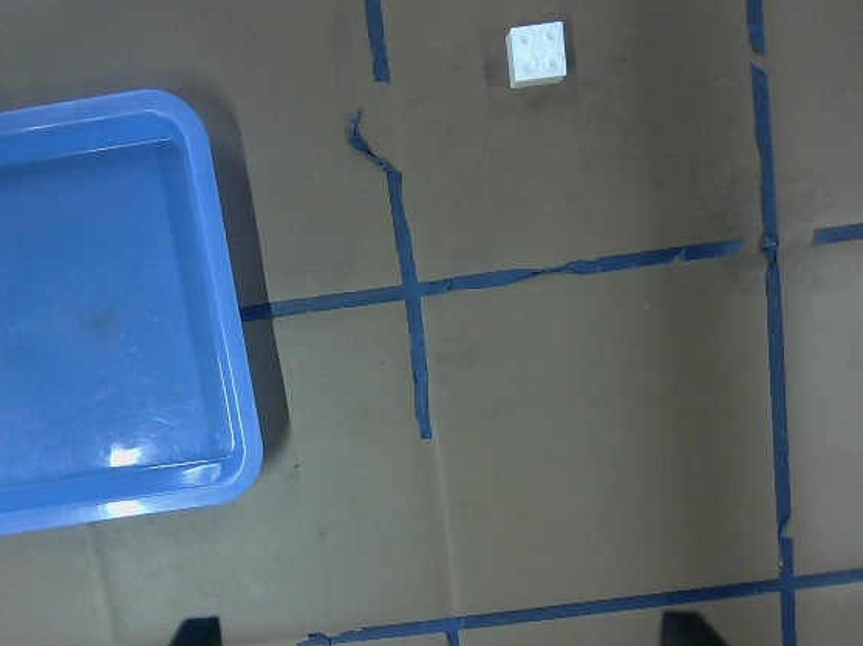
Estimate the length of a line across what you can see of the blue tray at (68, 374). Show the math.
True span ≈ 26.2 cm
Opposite edges: (18, 111), (77, 521)
Span in pixels = √((77 − 18)² + (521 − 111)²) = 414 px
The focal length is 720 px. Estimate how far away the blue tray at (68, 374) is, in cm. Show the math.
Distance from the camera = focal length × true span / span in pixels = 720 × 26.2 / 414 = 45.6 cm
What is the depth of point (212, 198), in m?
0.444
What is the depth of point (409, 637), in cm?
51.8
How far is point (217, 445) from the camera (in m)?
0.499
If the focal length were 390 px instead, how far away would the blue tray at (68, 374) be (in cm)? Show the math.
Distance from the camera = focal length × true span / span in pixels = 390 × 26.2 / 414 = 24.7 cm
